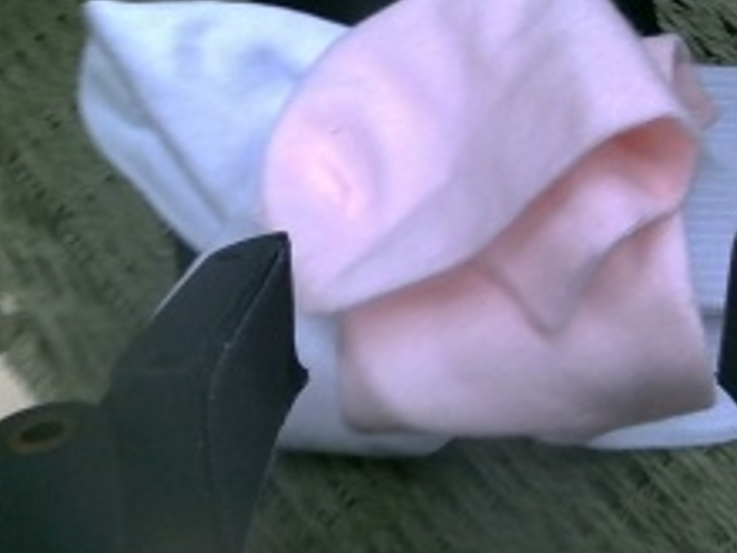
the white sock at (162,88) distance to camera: 20.0 centimeters
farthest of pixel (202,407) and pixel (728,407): pixel (728,407)
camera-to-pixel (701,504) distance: 18.8 centimeters
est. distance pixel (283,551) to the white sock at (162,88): 13.2 centimeters
